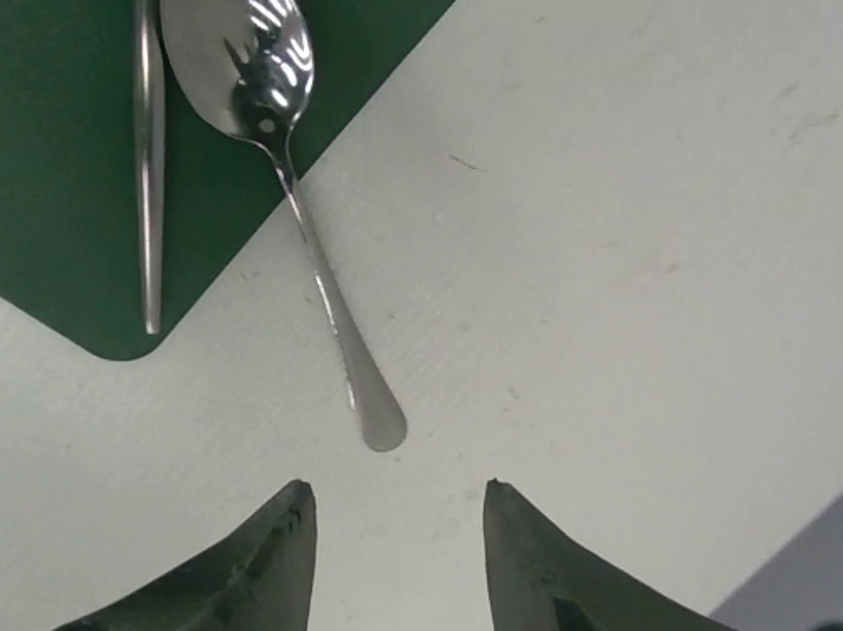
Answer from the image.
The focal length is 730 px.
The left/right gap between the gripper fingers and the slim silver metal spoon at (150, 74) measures 6.6 cm left.
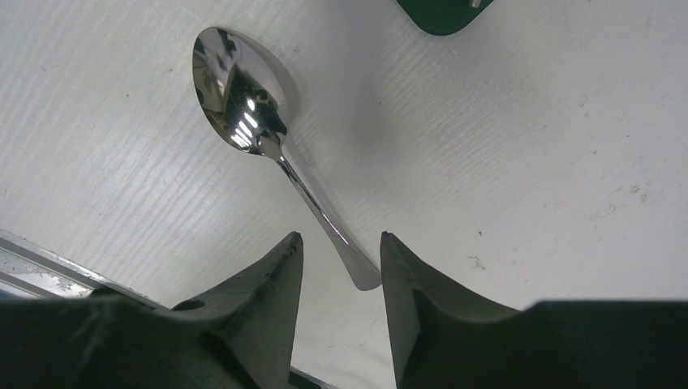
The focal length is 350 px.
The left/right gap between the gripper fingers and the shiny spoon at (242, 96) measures 4.3 cm left.
